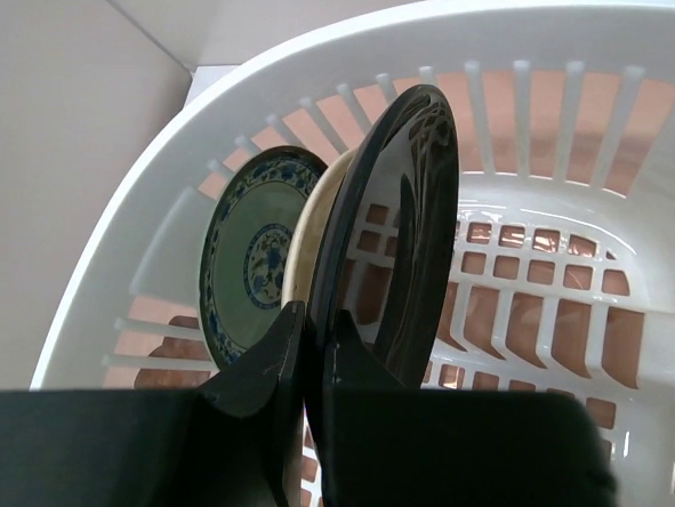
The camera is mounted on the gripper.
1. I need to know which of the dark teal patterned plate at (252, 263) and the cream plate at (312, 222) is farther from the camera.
The dark teal patterned plate is more distant.
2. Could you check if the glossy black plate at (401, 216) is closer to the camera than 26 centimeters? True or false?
True.
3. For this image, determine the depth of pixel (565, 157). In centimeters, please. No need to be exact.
About 25 centimeters from the camera.
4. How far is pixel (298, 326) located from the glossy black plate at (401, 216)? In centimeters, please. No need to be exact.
Best guess: 8 centimeters.
